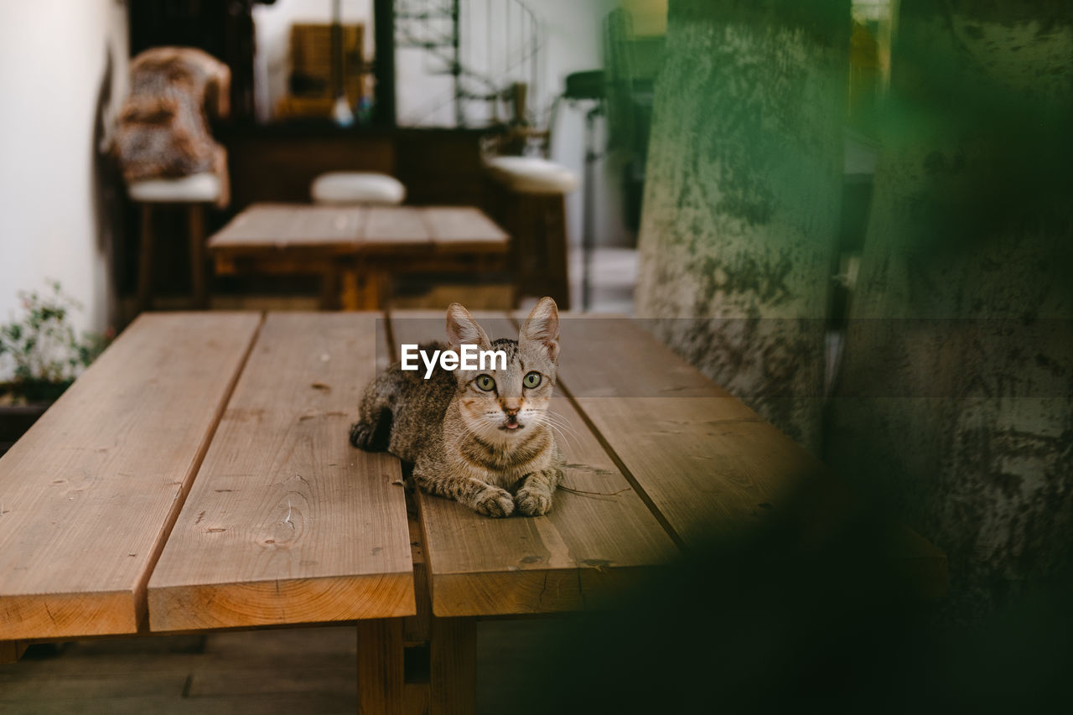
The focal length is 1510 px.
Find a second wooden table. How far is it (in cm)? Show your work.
Pixel: (359, 245)
Edge pixels: (208, 245), (509, 240)
Size in pixels = √((509 − 208)² + (245 − 240)²) = 301 px
True size ≈ 89.4 cm
Depth = focal length × true size / size in pixels = 1510 × 89.4 / 301 = 448.5 cm
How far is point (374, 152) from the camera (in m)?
6.181
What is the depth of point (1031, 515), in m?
2.317
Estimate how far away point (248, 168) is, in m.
6.148
